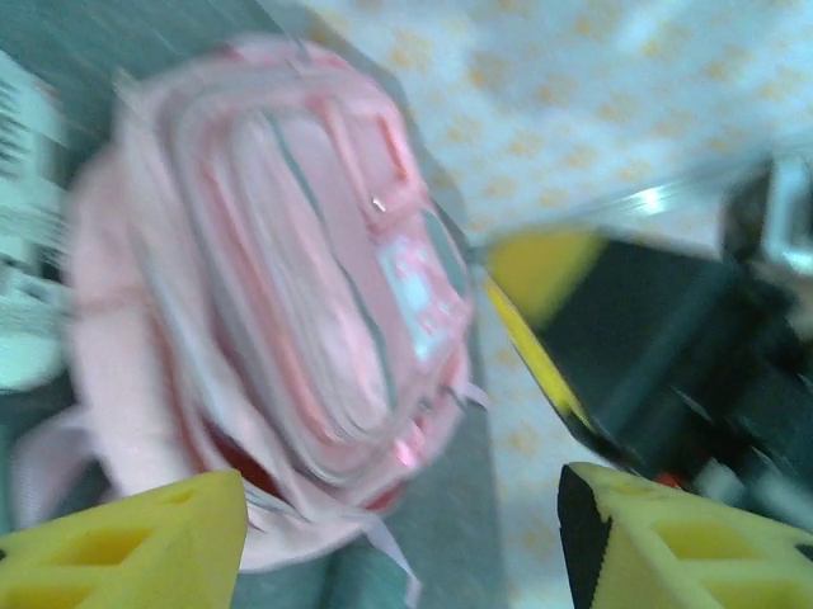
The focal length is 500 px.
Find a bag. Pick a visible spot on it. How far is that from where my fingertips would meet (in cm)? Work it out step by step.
Where the fingertips would meet: pixel (406, 490), depth ≈ 9.4 cm
Bag: pixel (269, 279), depth ≈ 26.7 cm
Ahead = object depth − fingertip depth = 26.7 − 9.4 = 17.3 cm
Right of the fingertips ≈ -7.1 cm
Down from the fingertips ≈ -4.9 cm
Straight-line distance = √(ahead² + right² + down²) = √(17.3² + (-7.1)² + (-4.9)²) = 19.3 cm
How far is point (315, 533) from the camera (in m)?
0.310
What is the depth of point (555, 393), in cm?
19.9
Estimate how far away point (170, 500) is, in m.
0.077
